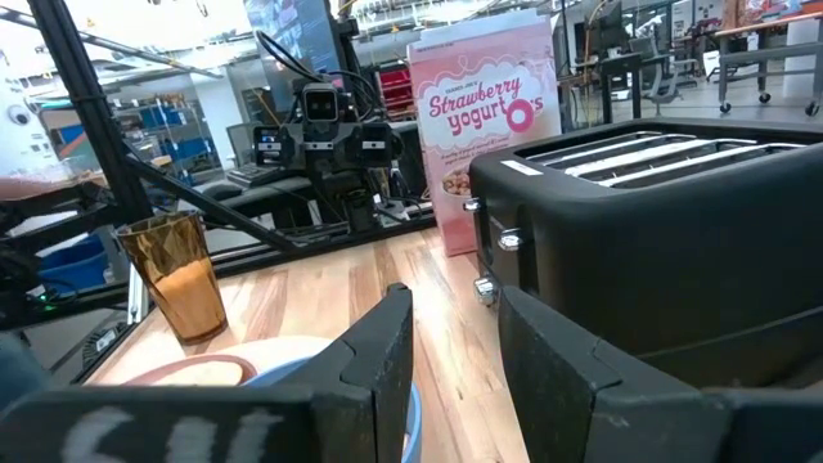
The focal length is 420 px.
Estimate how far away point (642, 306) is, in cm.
25.5
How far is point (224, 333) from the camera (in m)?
0.560
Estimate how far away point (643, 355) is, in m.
0.265
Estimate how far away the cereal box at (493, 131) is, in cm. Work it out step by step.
Actual size ≈ 20.4 cm
Edge pixels: (420, 142), (559, 122)
Apparent size = sqrt((559 - 420)^2 + (142 - 122)^2) = 140 px
Depth = focal length * actual size / apparent size = 420 * 20.4 / 140 = 61.2 cm
